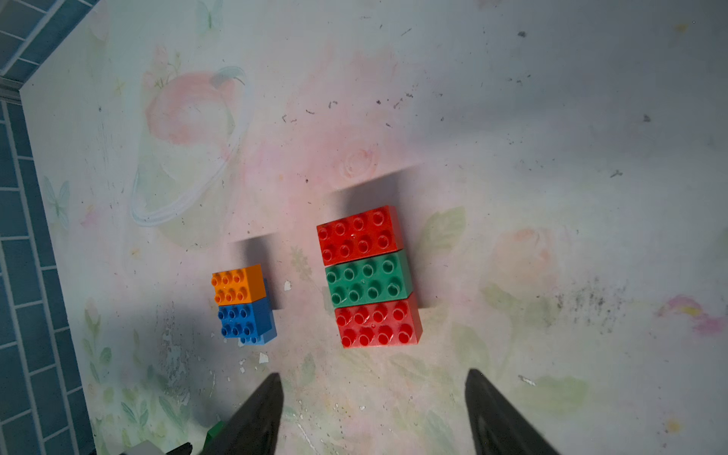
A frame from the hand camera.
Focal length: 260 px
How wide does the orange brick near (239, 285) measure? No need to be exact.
31 mm.
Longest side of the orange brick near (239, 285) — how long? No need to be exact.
51 mm.
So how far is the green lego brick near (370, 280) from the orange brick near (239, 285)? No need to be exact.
141 mm.
